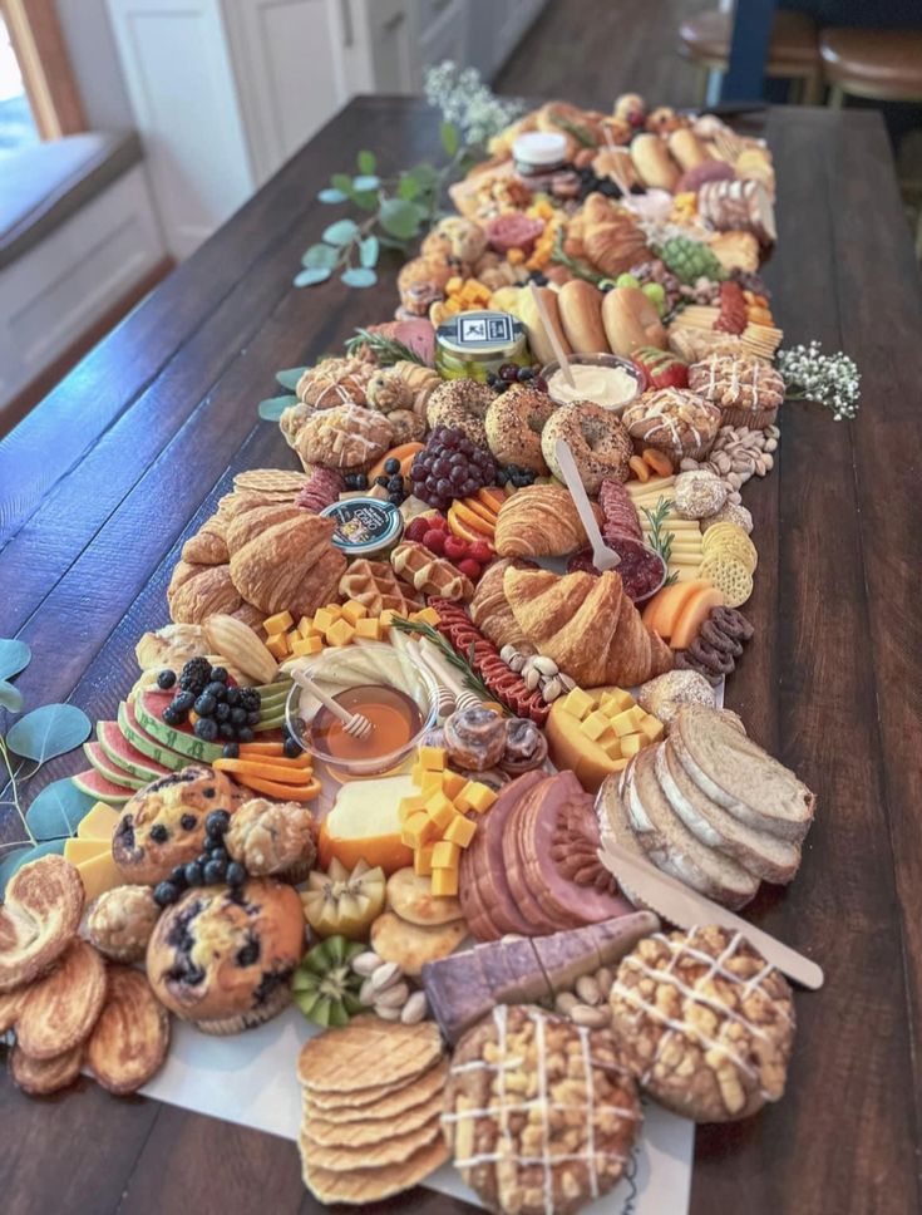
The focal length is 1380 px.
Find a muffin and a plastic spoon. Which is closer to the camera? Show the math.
Muffin: at (227, 954), depth ≈ 76.1 cm
Plastic spoon: at (585, 510), depth ≈ 99.9 cm
Comparison: 76.1 < 99.9
Closer: muffin
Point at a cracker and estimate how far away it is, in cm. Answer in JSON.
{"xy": [374, 1177], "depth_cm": 72.2}
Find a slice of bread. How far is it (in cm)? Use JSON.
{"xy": [679, 839], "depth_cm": 81.2}
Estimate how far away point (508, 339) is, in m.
1.19
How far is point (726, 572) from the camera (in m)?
1.01
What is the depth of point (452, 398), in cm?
112.0
